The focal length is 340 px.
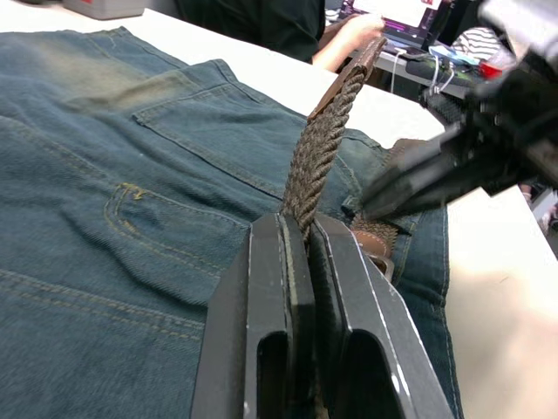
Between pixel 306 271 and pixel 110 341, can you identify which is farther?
pixel 110 341

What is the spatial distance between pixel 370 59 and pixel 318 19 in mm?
837

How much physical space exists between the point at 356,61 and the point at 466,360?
7.00 inches

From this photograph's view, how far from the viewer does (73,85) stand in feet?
1.10

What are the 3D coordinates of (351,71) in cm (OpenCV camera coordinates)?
(2.4, -4.4, 10.8)

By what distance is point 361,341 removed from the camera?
5.7 centimetres

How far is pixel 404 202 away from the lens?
0.625 feet

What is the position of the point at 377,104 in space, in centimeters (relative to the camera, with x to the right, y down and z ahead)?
(16.5, -17.3, 55.6)

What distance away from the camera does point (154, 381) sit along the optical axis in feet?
0.46

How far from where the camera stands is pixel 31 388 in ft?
0.42

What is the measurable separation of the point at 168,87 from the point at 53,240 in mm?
245

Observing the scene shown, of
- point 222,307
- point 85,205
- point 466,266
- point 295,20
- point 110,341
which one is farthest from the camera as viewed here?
point 295,20

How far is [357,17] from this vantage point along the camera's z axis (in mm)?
919

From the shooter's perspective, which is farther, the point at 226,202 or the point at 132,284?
the point at 226,202

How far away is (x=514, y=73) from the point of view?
152 mm

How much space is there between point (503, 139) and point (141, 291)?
0.641ft

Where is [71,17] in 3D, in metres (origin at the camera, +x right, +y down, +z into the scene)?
(-0.325, -0.309, 0.542)

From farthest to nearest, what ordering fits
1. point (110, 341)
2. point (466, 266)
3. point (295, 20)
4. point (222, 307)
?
point (295, 20), point (466, 266), point (110, 341), point (222, 307)

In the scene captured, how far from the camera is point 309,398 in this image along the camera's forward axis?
6.5 cm

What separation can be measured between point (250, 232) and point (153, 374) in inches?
4.03

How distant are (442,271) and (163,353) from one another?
189 millimetres

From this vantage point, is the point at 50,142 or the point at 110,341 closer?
the point at 110,341

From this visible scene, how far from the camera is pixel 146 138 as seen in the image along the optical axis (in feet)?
0.95
